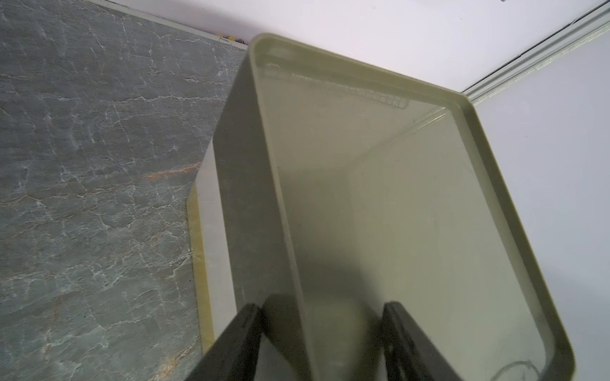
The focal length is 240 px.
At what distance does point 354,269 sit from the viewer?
10.7 cm

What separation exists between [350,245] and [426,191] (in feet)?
0.221

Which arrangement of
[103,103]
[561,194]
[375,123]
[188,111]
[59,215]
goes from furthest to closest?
[561,194] > [188,111] > [103,103] > [59,215] > [375,123]

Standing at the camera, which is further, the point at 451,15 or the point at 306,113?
the point at 451,15

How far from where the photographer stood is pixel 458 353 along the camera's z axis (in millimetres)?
120

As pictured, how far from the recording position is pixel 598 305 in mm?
477

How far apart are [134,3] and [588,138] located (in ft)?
2.812

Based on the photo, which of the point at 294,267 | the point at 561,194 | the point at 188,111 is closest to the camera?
the point at 294,267

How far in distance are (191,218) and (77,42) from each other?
20.6cm

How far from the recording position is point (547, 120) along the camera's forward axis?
21.14 inches

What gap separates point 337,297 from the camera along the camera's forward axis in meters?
0.102

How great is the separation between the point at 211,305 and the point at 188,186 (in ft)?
0.386

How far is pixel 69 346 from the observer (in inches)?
7.72

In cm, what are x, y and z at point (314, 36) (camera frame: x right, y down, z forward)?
(1.7, -24.9, 40.1)

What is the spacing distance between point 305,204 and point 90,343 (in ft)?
0.736

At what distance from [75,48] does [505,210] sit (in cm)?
42.5

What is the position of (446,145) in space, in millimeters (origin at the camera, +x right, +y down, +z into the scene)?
(104, -31, 169)

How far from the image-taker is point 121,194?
23.7 centimetres

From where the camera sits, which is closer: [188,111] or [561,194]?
[188,111]

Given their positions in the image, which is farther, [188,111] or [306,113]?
[188,111]

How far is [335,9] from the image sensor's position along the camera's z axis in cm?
36.4

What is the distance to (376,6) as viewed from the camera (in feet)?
1.221

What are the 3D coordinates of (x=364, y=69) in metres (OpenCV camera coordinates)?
(0.033, -0.063, 0.129)
